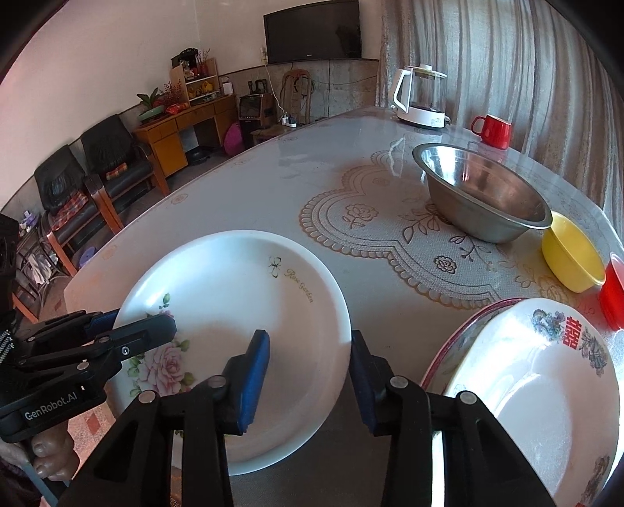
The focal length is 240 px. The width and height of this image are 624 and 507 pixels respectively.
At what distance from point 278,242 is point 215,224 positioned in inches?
4.61

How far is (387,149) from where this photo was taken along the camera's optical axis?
13.93 inches

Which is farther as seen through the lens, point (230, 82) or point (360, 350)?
point (230, 82)

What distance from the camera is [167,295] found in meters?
0.15

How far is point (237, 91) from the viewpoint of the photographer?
2129 millimetres

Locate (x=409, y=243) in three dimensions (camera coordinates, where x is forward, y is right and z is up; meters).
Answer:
(0.197, 0.090, 0.026)

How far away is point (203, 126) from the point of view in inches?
92.77

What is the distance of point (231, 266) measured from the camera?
0.16 meters

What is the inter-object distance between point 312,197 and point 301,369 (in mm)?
186

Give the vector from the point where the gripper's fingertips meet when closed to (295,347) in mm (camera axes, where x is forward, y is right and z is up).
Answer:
(1, -7, -5)

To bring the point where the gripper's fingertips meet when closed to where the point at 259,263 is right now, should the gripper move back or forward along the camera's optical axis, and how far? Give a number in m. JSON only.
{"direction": "forward", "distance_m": 0.028}

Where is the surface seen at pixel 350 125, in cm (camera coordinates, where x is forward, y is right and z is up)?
(46.7, 9.9, 33.6)

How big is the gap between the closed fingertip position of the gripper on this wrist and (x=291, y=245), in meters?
0.06

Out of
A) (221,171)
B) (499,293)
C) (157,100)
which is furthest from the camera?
(157,100)

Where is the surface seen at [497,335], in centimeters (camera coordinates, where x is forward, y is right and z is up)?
(9.4, 10.1, -3.3)

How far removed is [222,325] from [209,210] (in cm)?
16.1

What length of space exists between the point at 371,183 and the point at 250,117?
2499 millimetres

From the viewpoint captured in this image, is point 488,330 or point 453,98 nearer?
point 488,330

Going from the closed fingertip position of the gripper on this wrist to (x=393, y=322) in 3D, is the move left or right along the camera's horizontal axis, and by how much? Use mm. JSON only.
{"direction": "right", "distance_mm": 56}

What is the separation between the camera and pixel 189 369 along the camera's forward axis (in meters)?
0.13

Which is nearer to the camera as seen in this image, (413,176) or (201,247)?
(201,247)

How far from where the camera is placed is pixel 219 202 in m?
0.26

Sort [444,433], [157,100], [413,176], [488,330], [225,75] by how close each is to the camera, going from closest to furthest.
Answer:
1. [444,433]
2. [488,330]
3. [413,176]
4. [157,100]
5. [225,75]

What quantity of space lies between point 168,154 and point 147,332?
104.42 inches

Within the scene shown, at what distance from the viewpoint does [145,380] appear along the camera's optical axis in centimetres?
11.6

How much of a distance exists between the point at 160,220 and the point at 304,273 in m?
0.22

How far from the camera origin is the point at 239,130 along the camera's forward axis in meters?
2.24
